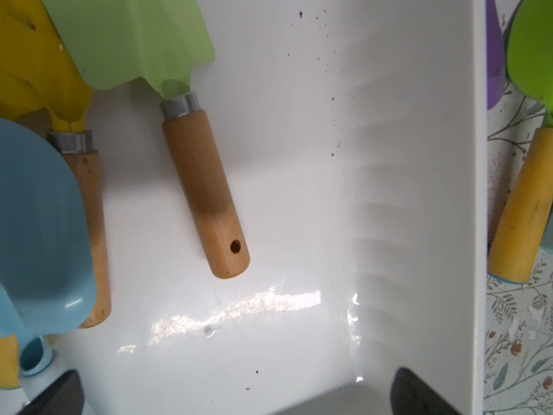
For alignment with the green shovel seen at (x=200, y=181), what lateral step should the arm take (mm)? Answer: 16 millimeters to the left.
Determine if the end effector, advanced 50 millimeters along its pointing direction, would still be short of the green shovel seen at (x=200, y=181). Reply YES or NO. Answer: YES.
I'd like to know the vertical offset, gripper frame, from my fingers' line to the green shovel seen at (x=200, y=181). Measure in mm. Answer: 33 millimeters up.
